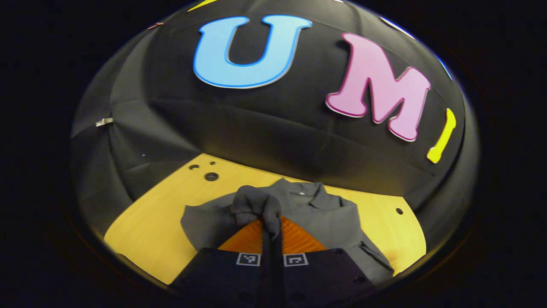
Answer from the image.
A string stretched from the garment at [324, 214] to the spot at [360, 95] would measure 38.5 cm.
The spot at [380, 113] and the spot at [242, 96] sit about 39.2 cm from each other.
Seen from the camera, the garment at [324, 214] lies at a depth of 34.9 cm.
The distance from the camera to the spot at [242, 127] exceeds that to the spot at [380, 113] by 13.4 cm.
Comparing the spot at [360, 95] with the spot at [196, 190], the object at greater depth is the spot at [196, 190].
